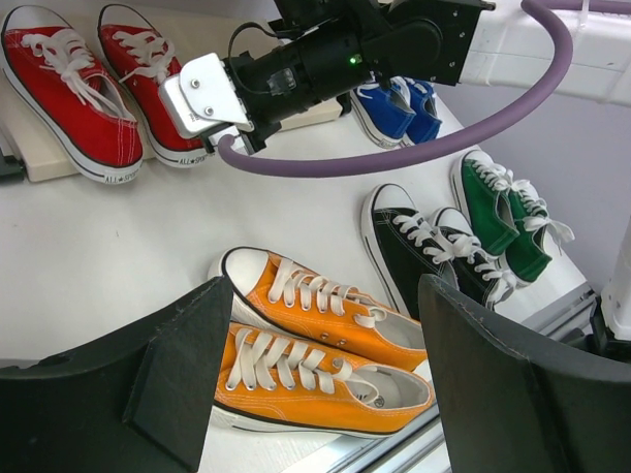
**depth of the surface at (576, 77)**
280 mm

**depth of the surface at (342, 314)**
398 mm

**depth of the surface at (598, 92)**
284 mm

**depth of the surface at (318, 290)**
404 mm

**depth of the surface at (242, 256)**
411 mm

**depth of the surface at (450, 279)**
479 mm

